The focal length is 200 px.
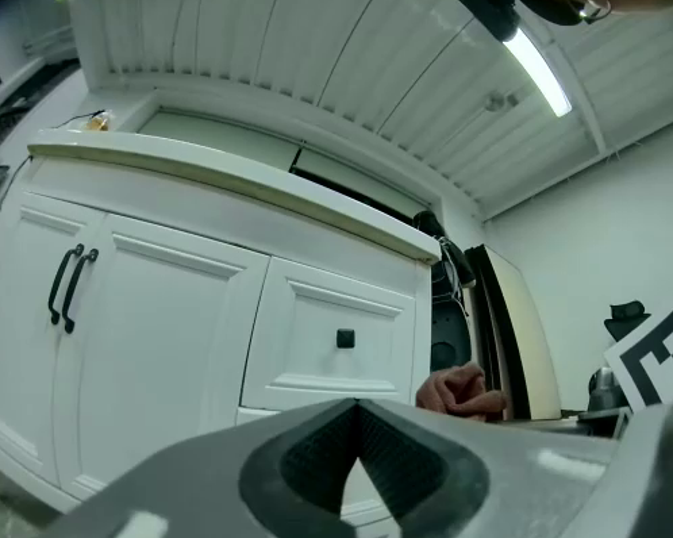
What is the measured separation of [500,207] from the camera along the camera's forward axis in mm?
2228

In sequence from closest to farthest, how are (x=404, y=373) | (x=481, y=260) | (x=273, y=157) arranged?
(x=404, y=373)
(x=481, y=260)
(x=273, y=157)

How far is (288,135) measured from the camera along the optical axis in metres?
1.995

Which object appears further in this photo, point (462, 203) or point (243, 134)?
point (462, 203)

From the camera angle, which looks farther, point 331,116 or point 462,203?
point 462,203

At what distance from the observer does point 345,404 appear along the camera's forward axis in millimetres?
91

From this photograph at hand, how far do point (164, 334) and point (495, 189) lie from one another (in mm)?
3199

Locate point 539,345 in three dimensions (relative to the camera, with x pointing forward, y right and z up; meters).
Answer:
(1.345, 1.974, -0.684)

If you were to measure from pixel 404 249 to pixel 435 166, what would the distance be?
241.2 centimetres

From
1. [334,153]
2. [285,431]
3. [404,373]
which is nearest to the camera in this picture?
[285,431]

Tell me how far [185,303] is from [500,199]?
128.57 inches

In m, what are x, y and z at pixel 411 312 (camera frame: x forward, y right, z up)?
(0.387, 0.152, -0.087)

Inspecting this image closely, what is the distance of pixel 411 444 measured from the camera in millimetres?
56

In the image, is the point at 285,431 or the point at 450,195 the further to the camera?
the point at 450,195

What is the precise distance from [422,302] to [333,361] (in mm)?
233

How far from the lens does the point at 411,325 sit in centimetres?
37.8

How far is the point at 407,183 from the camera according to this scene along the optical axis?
2.244 m

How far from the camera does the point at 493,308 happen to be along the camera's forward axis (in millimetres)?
1467

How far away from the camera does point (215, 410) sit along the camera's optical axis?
0.212m

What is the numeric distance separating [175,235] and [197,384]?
0.218 meters

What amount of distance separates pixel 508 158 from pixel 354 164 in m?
1.746

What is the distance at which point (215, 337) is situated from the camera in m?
0.250

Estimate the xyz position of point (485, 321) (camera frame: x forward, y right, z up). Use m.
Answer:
(1.493, 1.321, -0.433)
